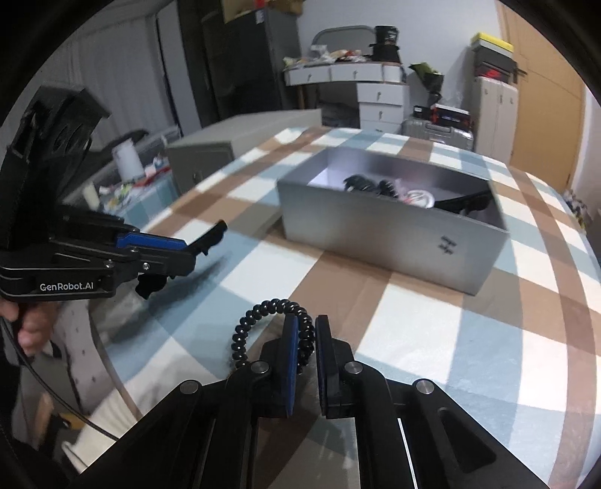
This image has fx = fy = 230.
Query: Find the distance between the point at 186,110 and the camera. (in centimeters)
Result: about 216.4 centimeters
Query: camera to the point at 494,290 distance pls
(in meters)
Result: about 0.147 meters
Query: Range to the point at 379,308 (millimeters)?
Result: about 156 millimeters
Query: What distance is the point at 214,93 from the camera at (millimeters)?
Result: about 1859 millimeters
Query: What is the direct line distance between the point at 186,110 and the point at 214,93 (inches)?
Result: about 23.6 inches
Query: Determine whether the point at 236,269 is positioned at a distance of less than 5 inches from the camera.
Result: no
